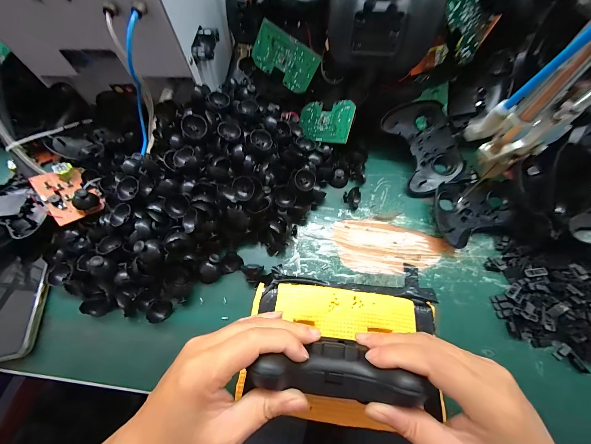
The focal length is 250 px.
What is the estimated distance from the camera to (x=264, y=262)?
308 mm

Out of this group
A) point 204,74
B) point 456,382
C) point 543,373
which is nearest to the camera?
point 456,382

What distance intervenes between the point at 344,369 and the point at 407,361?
4.3cm

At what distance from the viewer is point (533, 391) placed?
251mm

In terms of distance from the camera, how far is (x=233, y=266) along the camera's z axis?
0.30 metres

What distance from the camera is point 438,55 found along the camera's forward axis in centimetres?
29.8

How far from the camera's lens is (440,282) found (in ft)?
0.97

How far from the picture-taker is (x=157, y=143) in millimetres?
309

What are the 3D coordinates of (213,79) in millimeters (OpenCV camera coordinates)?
(-127, -221, 388)

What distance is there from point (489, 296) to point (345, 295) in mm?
166

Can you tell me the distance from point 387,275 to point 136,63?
0.37 meters

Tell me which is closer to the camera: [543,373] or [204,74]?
[543,373]

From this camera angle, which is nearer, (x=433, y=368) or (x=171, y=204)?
(x=433, y=368)

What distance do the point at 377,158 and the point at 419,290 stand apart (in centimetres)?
18.9

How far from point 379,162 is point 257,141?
17.7cm

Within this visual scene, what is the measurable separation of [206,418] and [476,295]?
29.6cm

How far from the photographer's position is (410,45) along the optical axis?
0.907 ft

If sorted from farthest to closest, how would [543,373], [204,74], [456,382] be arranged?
[204,74] → [543,373] → [456,382]

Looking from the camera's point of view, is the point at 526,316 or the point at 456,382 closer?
the point at 456,382

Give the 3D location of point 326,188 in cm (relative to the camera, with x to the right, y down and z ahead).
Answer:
(4.4, -4.8, 35.7)

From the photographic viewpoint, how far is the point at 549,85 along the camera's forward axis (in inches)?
5.02

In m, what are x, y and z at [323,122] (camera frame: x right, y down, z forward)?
(0.039, -0.139, 0.352)

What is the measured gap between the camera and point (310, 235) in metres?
0.32
